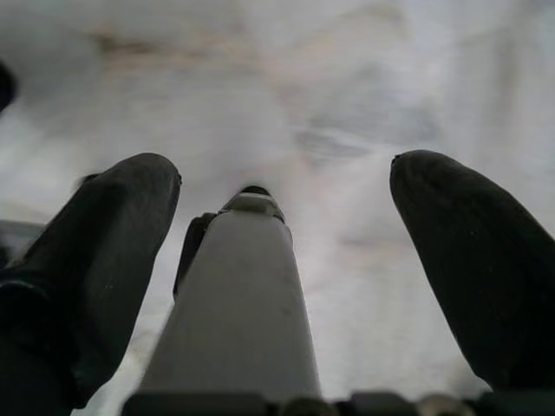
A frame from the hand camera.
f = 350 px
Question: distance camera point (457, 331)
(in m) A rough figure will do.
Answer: About 0.08 meters

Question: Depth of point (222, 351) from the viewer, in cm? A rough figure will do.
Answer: About 10 centimeters

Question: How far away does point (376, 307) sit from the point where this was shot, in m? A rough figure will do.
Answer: About 0.71 meters

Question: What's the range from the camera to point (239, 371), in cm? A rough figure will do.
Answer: About 10 centimeters

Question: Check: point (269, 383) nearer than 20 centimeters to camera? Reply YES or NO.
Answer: YES

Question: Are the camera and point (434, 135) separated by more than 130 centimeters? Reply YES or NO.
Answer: NO

